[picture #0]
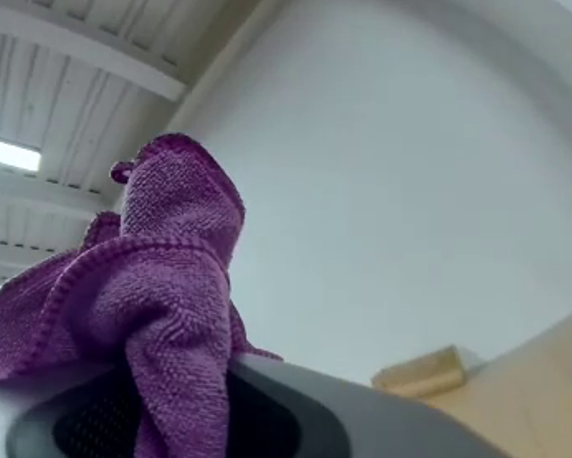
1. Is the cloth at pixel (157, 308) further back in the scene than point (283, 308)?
No
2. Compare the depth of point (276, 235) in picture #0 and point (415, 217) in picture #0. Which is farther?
The more distant is point (276, 235) in picture #0.
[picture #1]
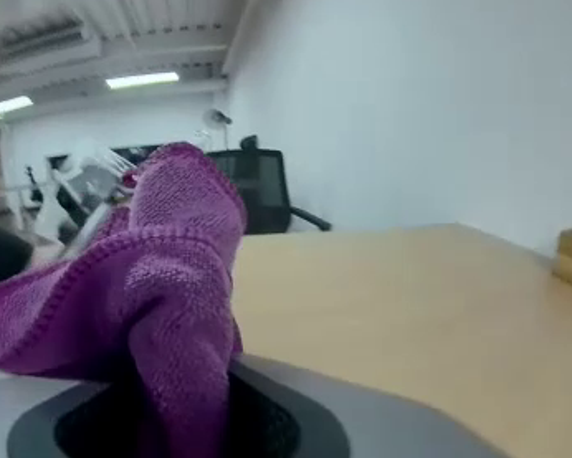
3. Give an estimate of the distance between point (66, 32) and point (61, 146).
Straight line: 184.7 cm.
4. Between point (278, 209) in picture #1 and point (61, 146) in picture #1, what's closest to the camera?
Point (278, 209) in picture #1 sits closer.
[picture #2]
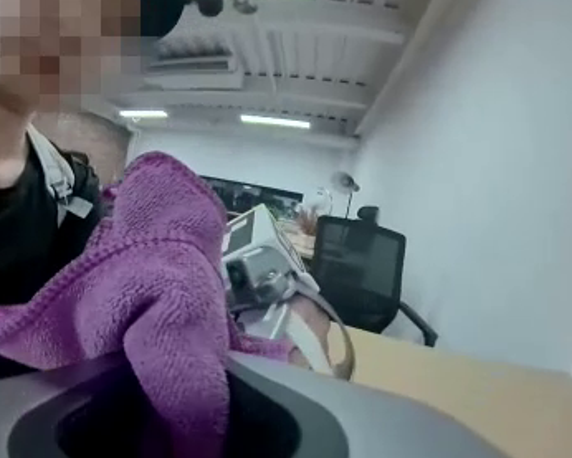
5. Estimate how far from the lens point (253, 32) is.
Approximately 244.3 cm.
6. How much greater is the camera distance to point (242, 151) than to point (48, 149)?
It's 406.3 cm farther away.
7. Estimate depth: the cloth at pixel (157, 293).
That's 6.6 cm.
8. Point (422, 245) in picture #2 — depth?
166.4 cm from the camera.
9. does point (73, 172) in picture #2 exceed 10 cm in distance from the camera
Yes
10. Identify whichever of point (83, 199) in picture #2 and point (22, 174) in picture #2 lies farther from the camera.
Point (83, 199) in picture #2 is deeper.
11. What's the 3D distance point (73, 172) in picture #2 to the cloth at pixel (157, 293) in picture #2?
Straight line: 35.6 cm.
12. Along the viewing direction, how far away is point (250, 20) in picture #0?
Point (250, 20) in picture #0 sits about 118.2 cm away.
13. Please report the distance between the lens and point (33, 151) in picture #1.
It's 255.2 cm away.
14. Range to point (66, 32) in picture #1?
168.3 cm.
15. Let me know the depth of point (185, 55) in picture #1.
It's about 316.2 cm away.
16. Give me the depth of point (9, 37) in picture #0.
About 67.5 cm from the camera.
